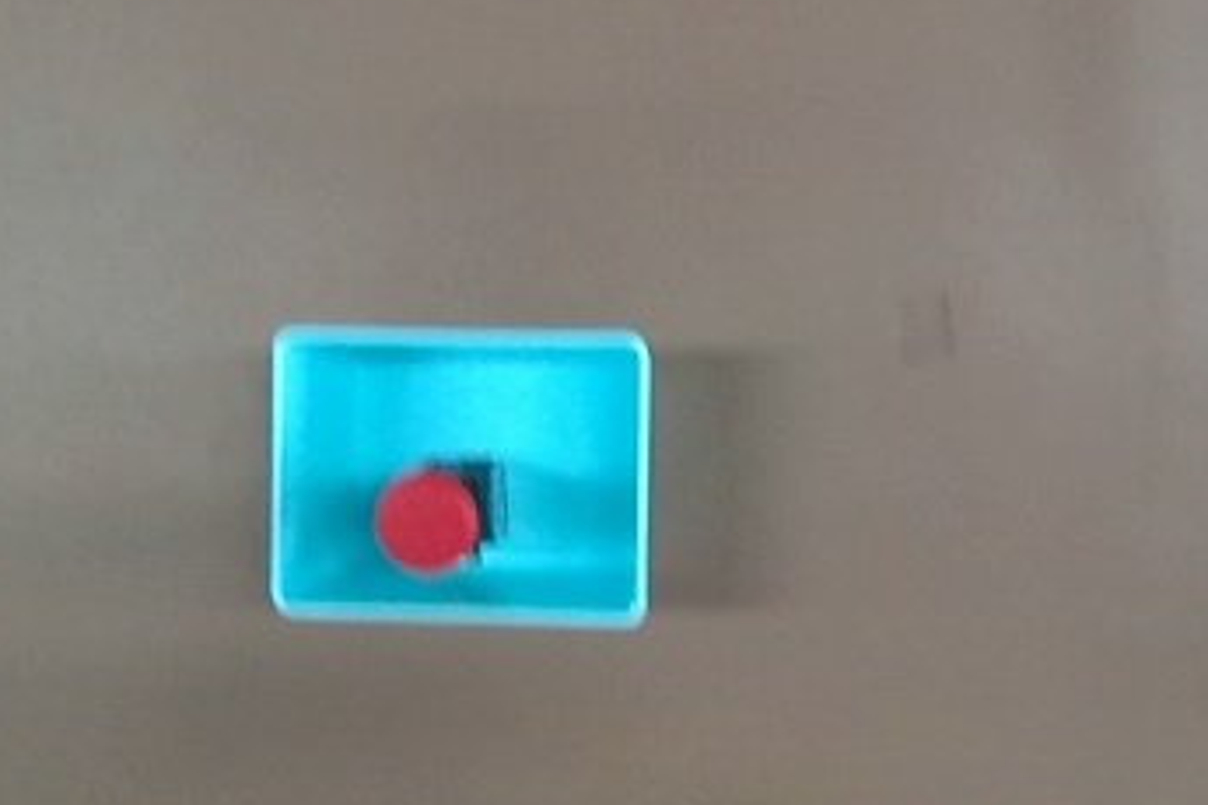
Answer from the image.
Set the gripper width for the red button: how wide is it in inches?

1.5

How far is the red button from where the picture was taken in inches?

19.9

